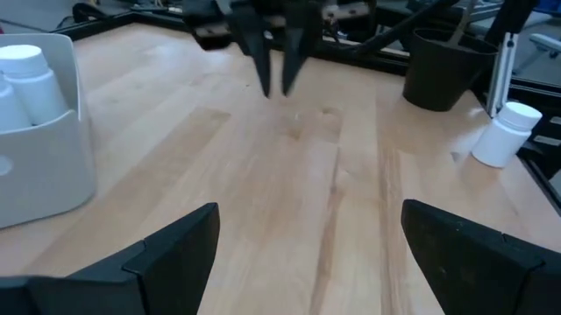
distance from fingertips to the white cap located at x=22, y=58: 32 cm.
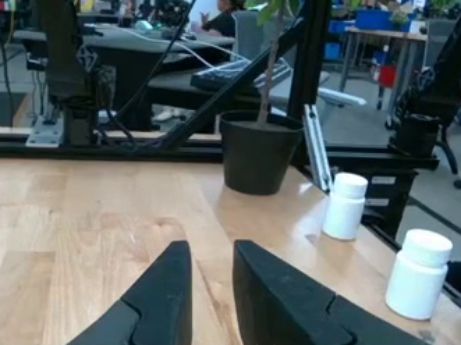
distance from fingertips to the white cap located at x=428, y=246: 34 cm.
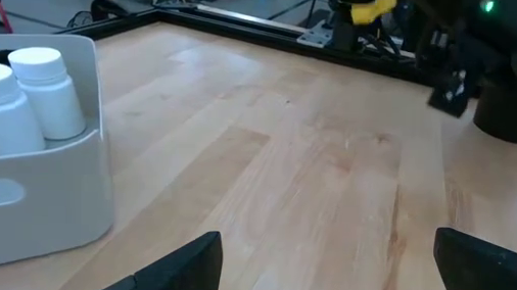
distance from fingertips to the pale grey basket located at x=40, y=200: 17 cm.
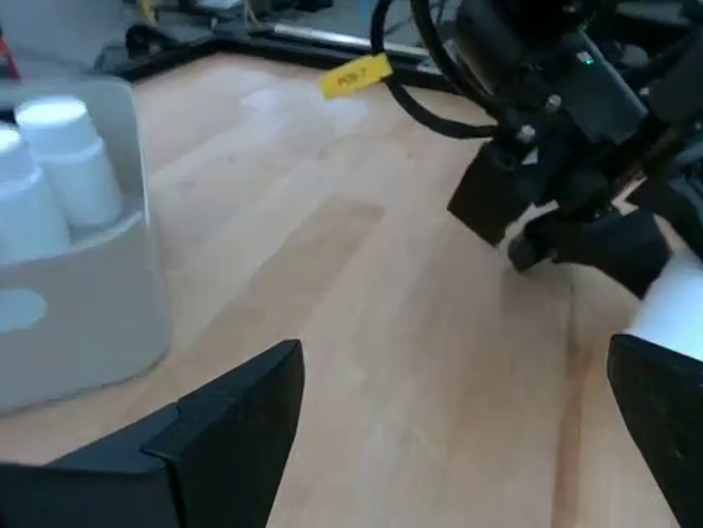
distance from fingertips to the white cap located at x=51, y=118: 29 cm.
